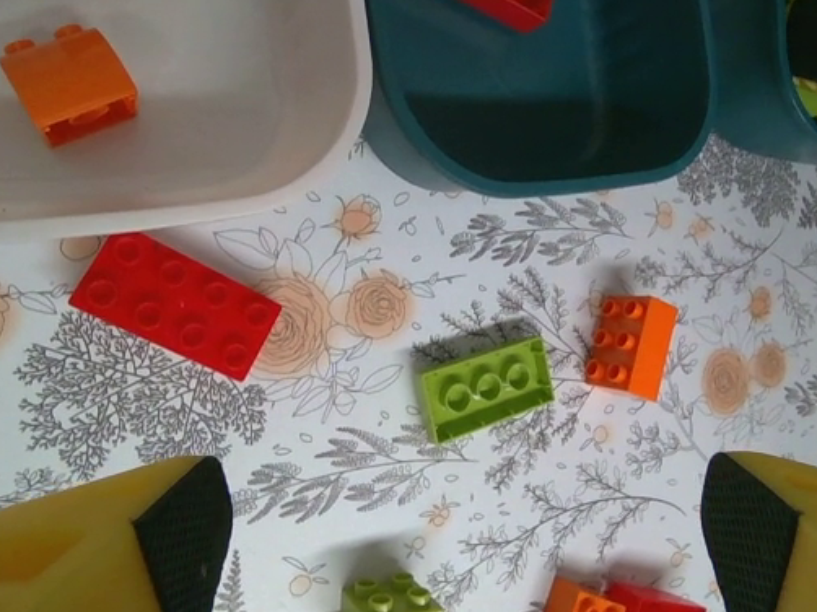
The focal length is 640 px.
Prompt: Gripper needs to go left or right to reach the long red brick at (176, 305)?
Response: Left

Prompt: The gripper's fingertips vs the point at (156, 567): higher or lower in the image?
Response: Higher

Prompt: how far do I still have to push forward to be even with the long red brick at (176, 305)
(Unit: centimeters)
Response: 12.0 cm

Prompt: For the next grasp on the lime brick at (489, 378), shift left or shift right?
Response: Right

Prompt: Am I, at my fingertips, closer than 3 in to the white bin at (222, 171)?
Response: Nope

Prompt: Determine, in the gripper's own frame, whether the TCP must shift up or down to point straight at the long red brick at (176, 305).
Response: Down

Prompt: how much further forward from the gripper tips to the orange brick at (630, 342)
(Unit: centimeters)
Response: 18.4 cm

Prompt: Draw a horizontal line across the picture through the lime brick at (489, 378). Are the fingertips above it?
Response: Nope

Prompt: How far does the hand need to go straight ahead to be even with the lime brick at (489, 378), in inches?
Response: 6.5 in

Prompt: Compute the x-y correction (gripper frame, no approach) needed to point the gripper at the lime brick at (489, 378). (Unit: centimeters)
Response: Right 1.4 cm; down 10.5 cm

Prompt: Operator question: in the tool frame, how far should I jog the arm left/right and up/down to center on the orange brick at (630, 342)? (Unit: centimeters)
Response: Right 8.2 cm; down 9.9 cm

